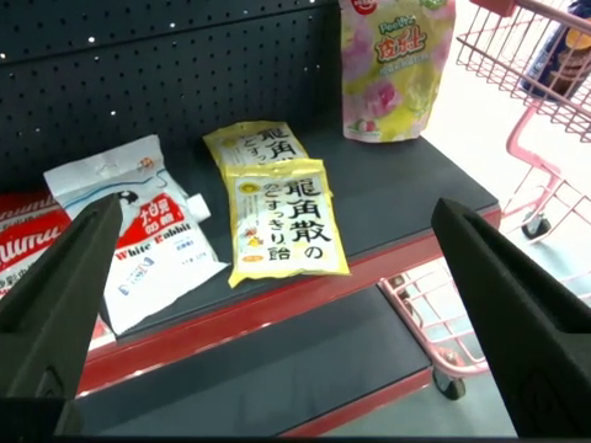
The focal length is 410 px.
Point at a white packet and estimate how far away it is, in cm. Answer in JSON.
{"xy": [145, 234], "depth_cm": 44.6}
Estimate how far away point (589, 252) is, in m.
1.190
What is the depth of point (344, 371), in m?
0.779
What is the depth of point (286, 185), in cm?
51.9
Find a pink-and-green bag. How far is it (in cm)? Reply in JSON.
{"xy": [392, 62], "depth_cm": 55.6}
